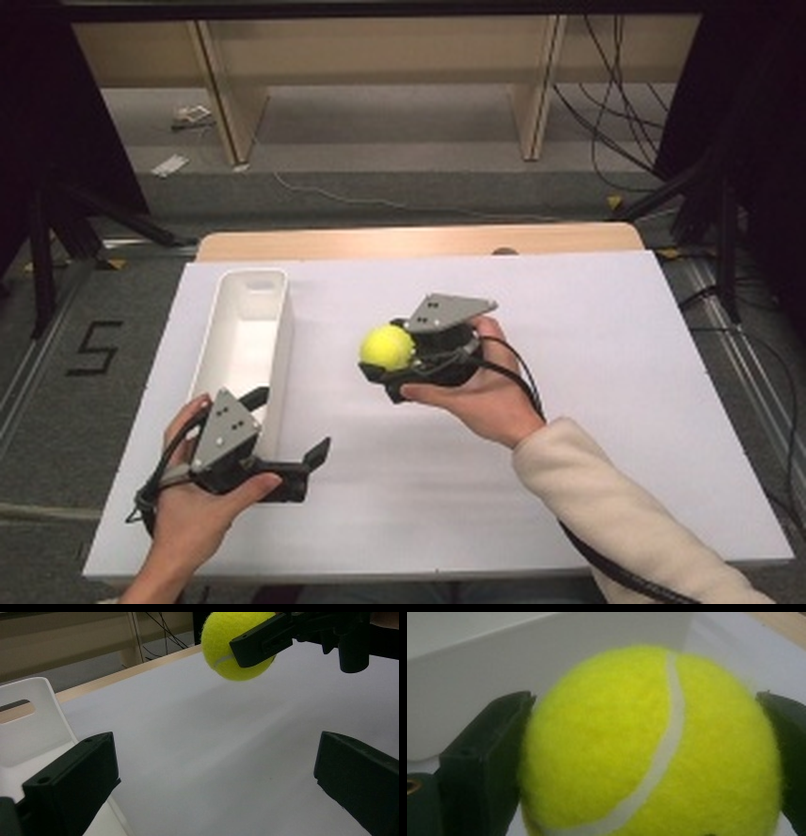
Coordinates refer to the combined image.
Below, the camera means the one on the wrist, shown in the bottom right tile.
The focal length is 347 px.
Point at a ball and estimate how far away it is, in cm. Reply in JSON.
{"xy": [649, 761], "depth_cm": 6.6}
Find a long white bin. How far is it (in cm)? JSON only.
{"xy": [514, 635], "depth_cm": 22.0}
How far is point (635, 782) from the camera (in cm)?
6.6
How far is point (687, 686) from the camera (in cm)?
7.5
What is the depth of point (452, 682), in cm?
21.8
